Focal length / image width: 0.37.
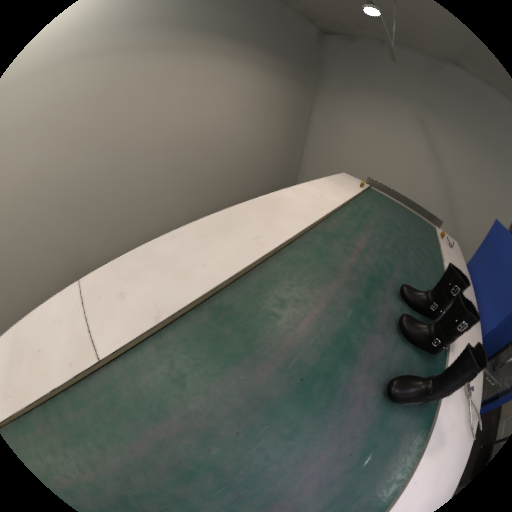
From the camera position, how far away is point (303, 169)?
274.9 cm

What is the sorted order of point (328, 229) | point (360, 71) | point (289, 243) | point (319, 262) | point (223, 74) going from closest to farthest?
point (319, 262) → point (289, 243) → point (328, 229) → point (223, 74) → point (360, 71)

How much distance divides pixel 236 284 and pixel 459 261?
1.40m

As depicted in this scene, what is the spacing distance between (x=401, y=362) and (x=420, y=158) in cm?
244.9

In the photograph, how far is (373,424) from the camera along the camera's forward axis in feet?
0.72

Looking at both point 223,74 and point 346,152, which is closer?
point 223,74

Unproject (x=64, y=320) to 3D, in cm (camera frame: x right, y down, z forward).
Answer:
(-49.3, 16.6, 28.1)

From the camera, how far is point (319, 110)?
6.677ft

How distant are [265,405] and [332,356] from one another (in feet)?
0.58

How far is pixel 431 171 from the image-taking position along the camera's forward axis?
4.584ft

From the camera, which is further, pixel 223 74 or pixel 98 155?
pixel 223 74

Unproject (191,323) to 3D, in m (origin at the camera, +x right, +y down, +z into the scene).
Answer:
(-0.140, 0.147, 0.375)

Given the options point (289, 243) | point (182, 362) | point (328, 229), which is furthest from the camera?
point (328, 229)

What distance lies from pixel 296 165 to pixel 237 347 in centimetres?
288.6

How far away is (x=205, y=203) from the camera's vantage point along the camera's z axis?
6.079 ft

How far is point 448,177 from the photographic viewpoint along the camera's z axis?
1.25 metres

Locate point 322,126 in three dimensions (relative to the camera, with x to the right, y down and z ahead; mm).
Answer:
(962, -1874, 2152)

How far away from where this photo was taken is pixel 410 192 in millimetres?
1736

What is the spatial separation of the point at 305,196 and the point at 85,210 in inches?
59.42

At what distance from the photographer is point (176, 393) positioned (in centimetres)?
25.9

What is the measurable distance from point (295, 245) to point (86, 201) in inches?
56.71

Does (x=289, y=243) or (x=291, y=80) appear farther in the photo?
(x=291, y=80)

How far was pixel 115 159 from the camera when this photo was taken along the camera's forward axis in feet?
3.11
